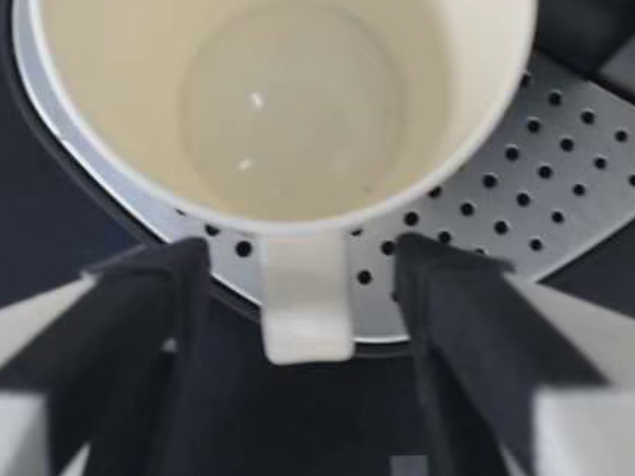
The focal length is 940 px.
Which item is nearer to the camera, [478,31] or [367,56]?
[478,31]

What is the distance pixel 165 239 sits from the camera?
8.96 inches

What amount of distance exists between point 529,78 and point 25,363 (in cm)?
18.3

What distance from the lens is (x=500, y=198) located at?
22.9 cm

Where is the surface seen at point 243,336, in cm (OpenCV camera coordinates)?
(-2.0, 2.7, 25.7)

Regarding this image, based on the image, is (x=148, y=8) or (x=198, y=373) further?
(x=198, y=373)

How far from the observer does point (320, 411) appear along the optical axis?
0.26 m

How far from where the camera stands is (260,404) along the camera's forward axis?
0.837ft

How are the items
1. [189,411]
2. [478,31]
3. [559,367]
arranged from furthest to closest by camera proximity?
[189,411]
[478,31]
[559,367]

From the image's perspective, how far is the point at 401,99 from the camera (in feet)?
0.73

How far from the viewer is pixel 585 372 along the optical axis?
0.07 m

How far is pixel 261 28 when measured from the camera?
22.7 cm

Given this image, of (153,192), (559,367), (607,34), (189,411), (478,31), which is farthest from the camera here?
(189,411)

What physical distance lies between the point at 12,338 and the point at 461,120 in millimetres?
109

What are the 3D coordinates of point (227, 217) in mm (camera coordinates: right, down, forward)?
(-14, -3, 145)

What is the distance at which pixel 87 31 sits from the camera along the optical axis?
0.526 feet

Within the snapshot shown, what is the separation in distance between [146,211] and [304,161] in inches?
1.60

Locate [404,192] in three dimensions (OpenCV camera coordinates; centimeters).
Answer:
(1.4, -0.7, 14.8)

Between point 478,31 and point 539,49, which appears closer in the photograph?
point 478,31

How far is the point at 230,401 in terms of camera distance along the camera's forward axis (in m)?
0.26

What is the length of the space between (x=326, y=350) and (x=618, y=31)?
0.10m

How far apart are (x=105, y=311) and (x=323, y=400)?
6.79 inches
